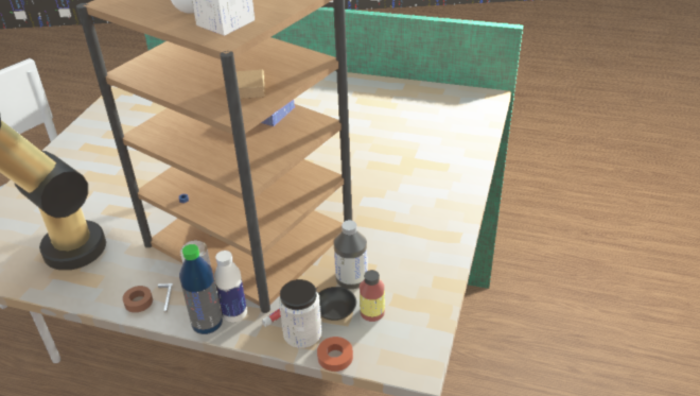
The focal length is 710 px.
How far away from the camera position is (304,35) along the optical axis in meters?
2.193

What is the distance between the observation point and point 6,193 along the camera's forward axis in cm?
179.7

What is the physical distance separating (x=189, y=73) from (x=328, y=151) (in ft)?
2.011

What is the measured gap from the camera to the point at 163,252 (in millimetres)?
1604

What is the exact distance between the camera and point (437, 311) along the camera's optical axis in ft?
4.747

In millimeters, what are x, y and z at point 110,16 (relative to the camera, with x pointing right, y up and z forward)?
(-416, 316, 1233)

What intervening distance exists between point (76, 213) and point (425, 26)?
43.30 inches

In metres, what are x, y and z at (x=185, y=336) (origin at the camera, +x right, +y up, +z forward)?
(-0.328, -0.274, 1.416)

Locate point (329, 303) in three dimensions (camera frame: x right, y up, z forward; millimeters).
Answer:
(-43, -216, 1468)

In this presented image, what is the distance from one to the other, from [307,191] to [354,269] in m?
0.194

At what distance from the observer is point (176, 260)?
1.586m

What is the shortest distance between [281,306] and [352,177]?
0.553m

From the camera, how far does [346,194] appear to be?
1570mm

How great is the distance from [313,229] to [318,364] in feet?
1.217

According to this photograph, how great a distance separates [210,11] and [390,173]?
785 millimetres

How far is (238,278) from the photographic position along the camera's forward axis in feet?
4.537

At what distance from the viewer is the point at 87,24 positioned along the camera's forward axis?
4.198 feet

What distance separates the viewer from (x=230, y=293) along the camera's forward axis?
139.0 centimetres
